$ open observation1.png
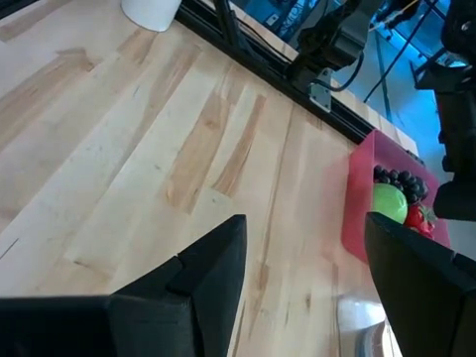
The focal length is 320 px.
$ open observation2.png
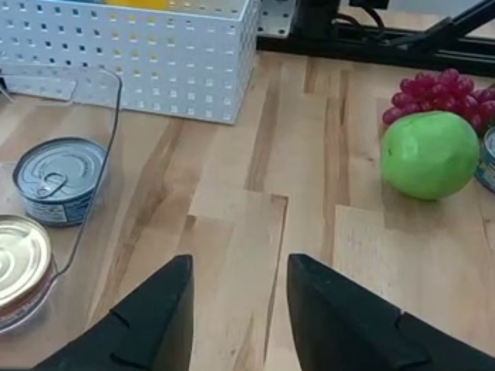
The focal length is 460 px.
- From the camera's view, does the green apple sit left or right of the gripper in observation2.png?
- right
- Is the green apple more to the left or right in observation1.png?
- right
